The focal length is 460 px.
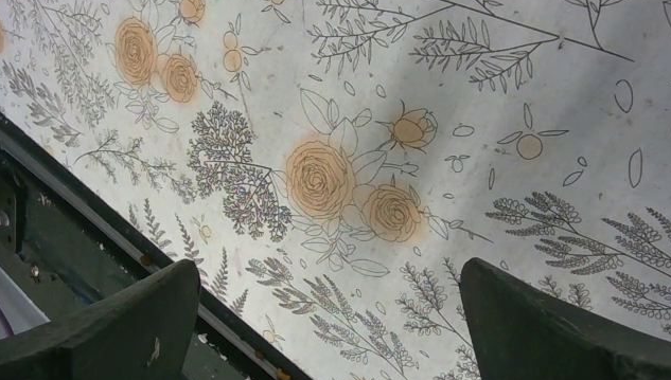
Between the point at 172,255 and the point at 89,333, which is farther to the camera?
the point at 172,255

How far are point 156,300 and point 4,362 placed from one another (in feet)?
0.16

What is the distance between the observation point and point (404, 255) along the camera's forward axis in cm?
20.8

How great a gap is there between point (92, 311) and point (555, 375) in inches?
3.74

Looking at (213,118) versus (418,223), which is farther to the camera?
(213,118)

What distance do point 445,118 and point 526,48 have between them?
0.04m

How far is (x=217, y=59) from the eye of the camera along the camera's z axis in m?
0.24

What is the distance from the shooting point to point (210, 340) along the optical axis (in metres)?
0.30

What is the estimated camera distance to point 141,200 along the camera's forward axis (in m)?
0.30

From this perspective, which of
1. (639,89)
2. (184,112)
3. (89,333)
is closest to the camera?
(89,333)

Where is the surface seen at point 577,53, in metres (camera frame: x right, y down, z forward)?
(0.083, -0.047, 0.158)

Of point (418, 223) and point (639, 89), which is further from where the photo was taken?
point (418, 223)

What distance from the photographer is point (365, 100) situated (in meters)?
0.20

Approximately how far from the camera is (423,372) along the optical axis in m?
0.21

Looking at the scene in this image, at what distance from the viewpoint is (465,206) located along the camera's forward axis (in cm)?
18.9

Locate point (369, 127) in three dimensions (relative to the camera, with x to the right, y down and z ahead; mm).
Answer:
(15, -28, 206)

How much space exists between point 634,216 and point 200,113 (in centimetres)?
21.2

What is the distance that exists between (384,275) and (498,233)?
0.06m

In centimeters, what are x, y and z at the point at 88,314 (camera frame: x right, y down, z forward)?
(-5.2, 2.6, 9.4)

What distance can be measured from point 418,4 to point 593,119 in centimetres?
7.8

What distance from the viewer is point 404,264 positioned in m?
0.21

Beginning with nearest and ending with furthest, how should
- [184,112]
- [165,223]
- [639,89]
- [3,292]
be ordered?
[639,89]
[184,112]
[165,223]
[3,292]

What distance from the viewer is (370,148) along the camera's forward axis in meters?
0.21
